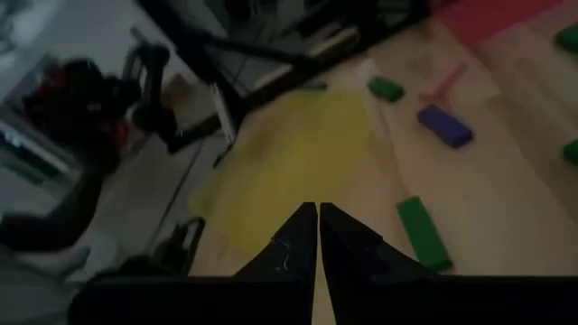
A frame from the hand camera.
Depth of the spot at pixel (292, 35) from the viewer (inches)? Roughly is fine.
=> 34 inches
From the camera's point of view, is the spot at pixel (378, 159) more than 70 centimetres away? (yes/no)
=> no
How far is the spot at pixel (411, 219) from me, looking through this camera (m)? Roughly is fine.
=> 0.28 metres
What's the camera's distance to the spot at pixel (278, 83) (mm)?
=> 719 millimetres
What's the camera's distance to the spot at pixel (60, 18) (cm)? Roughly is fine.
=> 450 centimetres
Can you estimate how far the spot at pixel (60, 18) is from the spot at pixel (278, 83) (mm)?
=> 5586 millimetres
